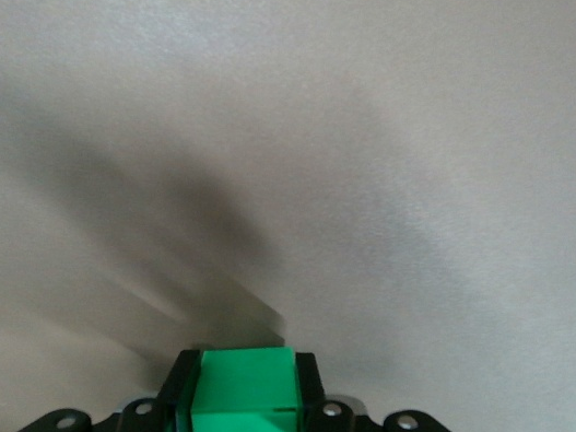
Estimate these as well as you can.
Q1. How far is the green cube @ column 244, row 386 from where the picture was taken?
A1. 129 mm

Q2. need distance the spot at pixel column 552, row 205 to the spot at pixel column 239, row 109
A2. 112 mm

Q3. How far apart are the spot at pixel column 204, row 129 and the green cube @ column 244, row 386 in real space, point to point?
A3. 79 mm

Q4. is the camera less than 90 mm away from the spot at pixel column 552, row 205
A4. no

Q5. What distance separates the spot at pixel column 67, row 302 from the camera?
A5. 135 mm

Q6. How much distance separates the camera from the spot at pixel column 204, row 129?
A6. 124 mm

